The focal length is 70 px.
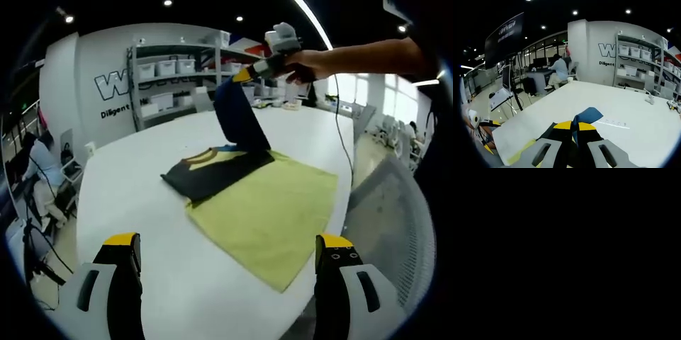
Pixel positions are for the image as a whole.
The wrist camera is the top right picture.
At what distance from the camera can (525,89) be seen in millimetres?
2352

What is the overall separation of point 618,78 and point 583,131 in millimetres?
2490

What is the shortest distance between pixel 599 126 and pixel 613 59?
232.5 centimetres

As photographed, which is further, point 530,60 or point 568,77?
point 530,60

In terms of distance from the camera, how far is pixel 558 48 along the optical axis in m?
3.359

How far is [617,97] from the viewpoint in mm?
632

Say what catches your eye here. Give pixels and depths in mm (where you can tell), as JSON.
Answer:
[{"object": "dark garment", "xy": [548, 131]}, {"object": "desk", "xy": [540, 77], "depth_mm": 2072}]

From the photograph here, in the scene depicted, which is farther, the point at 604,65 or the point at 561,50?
the point at 561,50

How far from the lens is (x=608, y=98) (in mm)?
616

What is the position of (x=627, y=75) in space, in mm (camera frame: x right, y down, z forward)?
(1535, -341, 1647)

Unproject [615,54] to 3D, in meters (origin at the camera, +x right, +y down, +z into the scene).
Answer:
(1.368, -1.055, 1.934)

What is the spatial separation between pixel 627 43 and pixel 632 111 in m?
2.343

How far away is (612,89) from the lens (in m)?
0.800

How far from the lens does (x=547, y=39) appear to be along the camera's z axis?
11.328 feet

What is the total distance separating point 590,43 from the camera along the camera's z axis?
2.190m

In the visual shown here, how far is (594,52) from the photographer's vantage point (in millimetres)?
2254

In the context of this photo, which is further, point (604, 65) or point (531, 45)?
point (531, 45)

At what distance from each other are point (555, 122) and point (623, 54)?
2001mm
